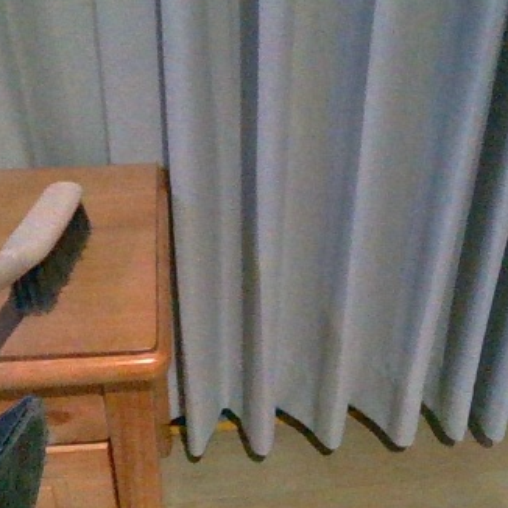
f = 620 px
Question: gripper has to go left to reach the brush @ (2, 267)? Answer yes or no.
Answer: yes

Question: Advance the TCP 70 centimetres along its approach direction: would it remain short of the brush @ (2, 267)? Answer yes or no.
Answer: no

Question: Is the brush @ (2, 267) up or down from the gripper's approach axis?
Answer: down

